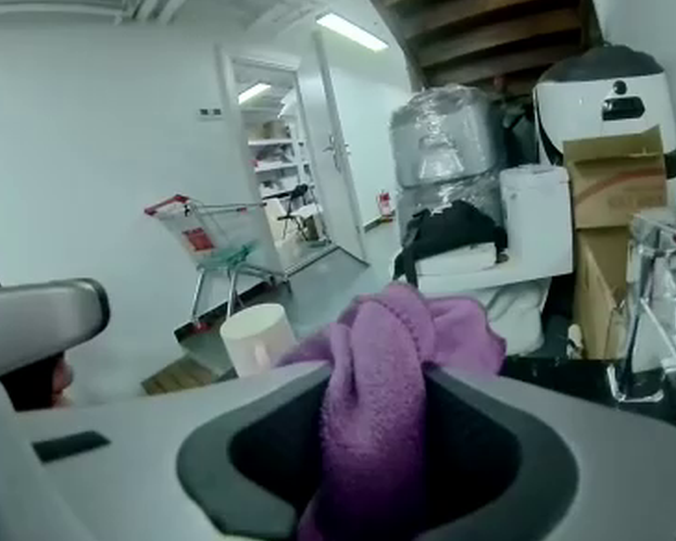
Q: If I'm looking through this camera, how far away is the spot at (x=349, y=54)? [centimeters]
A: It's roughly 308.1 cm from the lens.
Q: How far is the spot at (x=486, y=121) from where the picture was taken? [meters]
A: The depth is 1.009 m.
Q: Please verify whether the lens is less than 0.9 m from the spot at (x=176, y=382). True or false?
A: False
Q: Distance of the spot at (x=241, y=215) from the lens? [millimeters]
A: The depth is 2126 mm.
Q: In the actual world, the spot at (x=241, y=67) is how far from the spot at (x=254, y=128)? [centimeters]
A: Roughly 245.7 cm in a straight line.
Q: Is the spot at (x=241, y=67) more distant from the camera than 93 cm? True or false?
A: True
